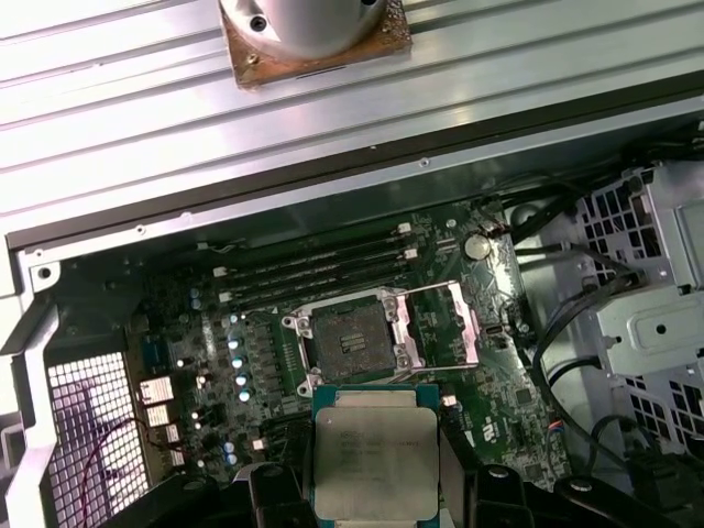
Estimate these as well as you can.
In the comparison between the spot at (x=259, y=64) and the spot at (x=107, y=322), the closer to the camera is the spot at (x=107, y=322).
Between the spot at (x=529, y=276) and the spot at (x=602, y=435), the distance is 14.1 cm.
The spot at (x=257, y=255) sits 35.1 cm from the camera.
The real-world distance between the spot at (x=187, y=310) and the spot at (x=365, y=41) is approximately 27.2 cm.
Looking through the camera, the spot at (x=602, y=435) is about 35.2 cm away.
